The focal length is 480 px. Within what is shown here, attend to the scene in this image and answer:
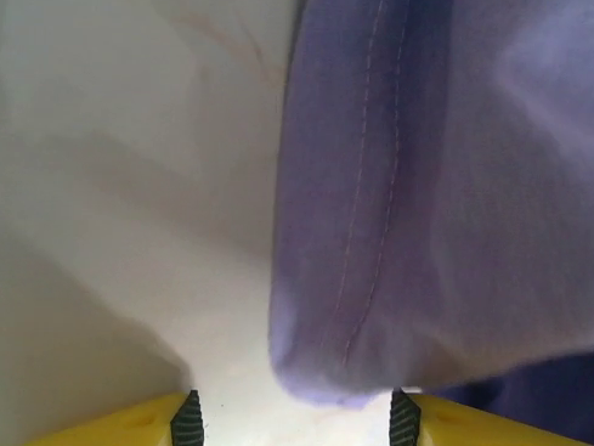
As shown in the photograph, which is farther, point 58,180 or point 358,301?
point 358,301

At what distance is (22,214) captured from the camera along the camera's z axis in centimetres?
6.2

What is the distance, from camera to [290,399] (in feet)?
0.38

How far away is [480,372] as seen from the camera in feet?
0.30

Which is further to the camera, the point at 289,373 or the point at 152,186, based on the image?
the point at 289,373

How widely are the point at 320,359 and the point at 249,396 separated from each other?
0.71 inches

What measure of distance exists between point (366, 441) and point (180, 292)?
0.10 m

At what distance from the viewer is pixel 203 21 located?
0.07 meters

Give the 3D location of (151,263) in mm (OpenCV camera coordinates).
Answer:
(-24, 7, 77)

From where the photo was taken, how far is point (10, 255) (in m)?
0.06

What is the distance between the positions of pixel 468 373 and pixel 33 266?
0.08 m

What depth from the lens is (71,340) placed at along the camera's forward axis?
0.239 ft

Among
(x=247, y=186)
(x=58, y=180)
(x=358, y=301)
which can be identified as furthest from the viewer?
(x=358, y=301)

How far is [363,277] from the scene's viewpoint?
0.339 feet

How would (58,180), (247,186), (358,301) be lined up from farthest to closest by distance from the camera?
(358,301)
(247,186)
(58,180)

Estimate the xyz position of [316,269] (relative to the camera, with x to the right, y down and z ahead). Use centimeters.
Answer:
(0.4, 1.0, 9.9)

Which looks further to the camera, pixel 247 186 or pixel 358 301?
pixel 358 301

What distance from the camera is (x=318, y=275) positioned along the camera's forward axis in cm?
9.9

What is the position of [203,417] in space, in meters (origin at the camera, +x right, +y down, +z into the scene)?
(-0.020, 0.041, 0.098)

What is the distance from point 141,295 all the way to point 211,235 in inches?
0.61

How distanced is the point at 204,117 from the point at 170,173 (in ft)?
0.03

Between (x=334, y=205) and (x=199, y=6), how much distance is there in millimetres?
44

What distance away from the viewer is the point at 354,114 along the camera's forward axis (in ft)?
0.30
